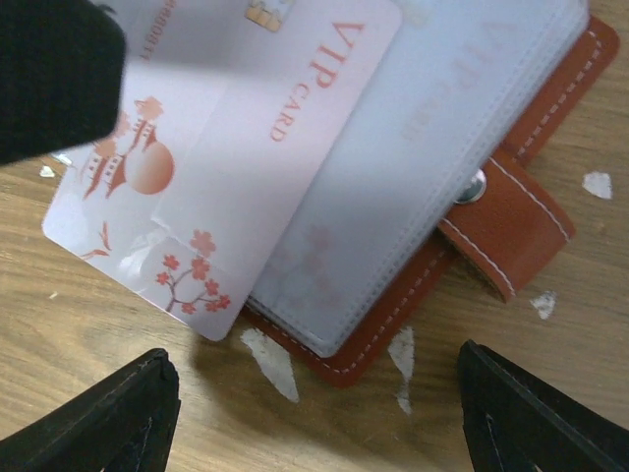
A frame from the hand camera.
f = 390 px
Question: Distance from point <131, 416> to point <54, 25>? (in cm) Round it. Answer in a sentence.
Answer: The distance is about 7cm.

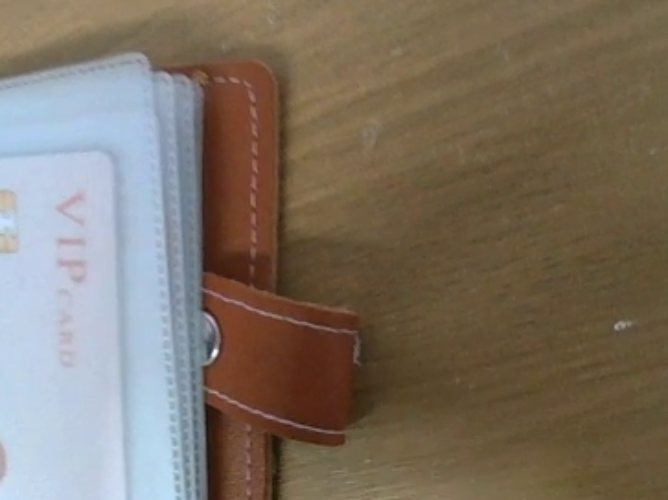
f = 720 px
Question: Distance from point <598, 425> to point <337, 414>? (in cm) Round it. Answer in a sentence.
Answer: The distance is about 4cm.

